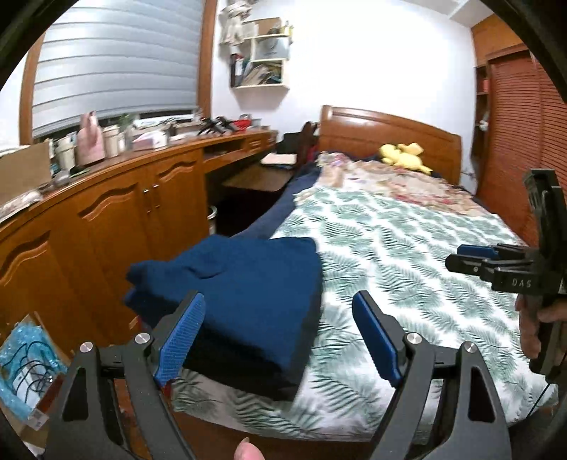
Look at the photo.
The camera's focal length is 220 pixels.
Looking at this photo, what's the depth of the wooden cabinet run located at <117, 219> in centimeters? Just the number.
60.5

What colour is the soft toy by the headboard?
The soft toy is yellow.

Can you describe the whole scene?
A bed with a wooden headboard and a white cover with a green leafy or fan-like pattern fills the middle and right of a bedroom. Wooden cabinets with a cluttered top run along the left beneath a window with closed blinds, and dark blue fabric lies at the near corner of the bed. Black gripper jaws with blue pads reach in from the bottom, and another similar device is held by a hand at the right.

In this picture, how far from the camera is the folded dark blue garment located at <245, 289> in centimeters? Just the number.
29.6

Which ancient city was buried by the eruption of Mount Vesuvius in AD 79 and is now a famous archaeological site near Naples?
Pompeii

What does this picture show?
It shows a bedroom with a large bed, dark cloth items at its near corner, a run of wooden cabinets along the left, and black gripper parts in the foreground.

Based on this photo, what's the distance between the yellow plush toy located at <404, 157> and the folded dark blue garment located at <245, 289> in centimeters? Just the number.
175.8

